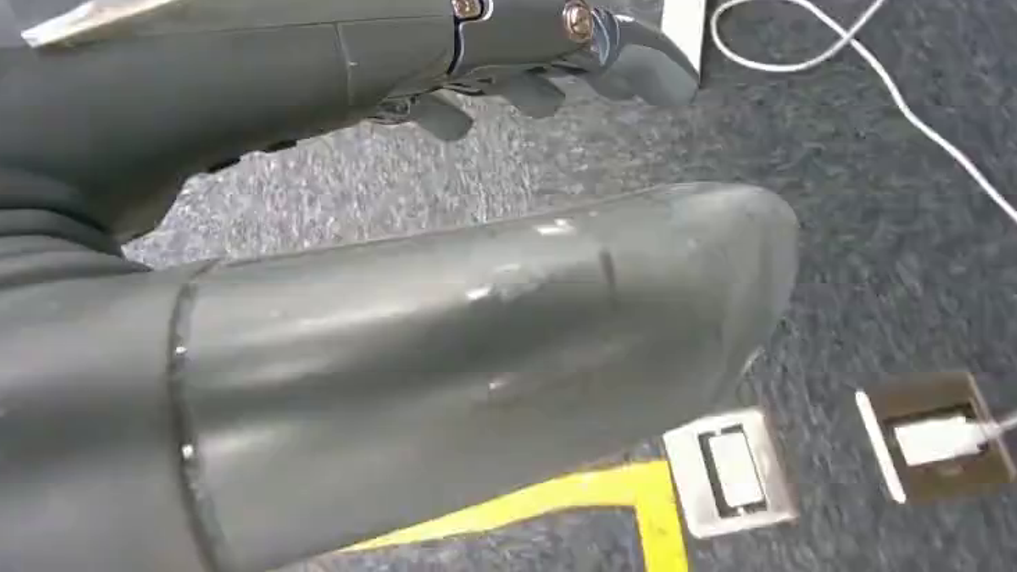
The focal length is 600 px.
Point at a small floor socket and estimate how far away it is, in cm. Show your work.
Pixel: (924, 411)
Edges: (877, 456), (989, 418)
Span in the image = sqrt((989 - 877)^2 + (456 - 418)^2) = 118 px
Physical span: about 12.1 cm
Depth = focal length * physical span / span in the image = 600 * 12.1 / 118 = 61.5 cm
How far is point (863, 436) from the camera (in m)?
0.640
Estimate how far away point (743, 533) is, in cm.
63.3
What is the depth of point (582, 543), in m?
0.665
